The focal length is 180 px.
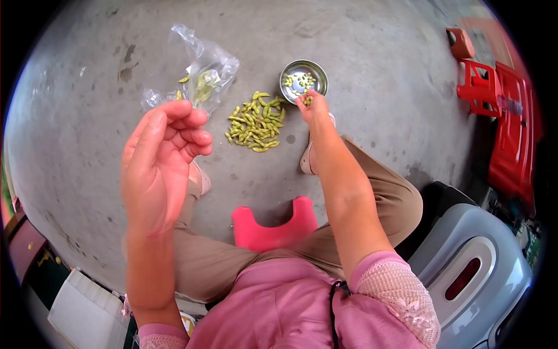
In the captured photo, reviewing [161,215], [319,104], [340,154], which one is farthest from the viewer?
[319,104]

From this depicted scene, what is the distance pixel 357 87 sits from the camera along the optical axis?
542 mm

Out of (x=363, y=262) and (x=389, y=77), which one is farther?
(x=389, y=77)

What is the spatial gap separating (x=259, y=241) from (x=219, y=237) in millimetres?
308

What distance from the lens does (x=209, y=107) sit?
1.560ft

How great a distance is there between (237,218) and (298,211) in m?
0.23

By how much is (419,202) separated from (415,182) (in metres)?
0.80

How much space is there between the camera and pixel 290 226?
1.818ft

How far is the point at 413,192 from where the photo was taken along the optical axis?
10.02 inches

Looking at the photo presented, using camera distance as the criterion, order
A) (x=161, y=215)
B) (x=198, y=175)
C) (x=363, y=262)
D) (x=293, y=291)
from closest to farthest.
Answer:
(x=161, y=215) < (x=363, y=262) < (x=293, y=291) < (x=198, y=175)

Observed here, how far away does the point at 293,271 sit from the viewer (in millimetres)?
319

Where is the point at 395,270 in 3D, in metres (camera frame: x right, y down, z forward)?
(0.145, 0.106, 0.160)

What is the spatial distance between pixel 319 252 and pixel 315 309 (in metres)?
0.19

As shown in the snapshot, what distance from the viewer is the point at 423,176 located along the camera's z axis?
804 millimetres

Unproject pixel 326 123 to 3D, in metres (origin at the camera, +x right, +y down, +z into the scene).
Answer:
(0.111, -0.126, 0.359)

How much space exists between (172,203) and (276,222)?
0.63 meters

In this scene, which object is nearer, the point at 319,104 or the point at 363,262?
the point at 363,262

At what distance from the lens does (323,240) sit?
1.203ft

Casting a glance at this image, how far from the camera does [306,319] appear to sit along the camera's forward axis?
0.17 meters

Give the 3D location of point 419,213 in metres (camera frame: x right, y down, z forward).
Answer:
(0.270, 0.059, 0.250)

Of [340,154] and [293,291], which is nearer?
[293,291]

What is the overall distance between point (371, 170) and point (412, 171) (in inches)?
27.07

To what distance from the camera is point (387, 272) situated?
0.16 metres
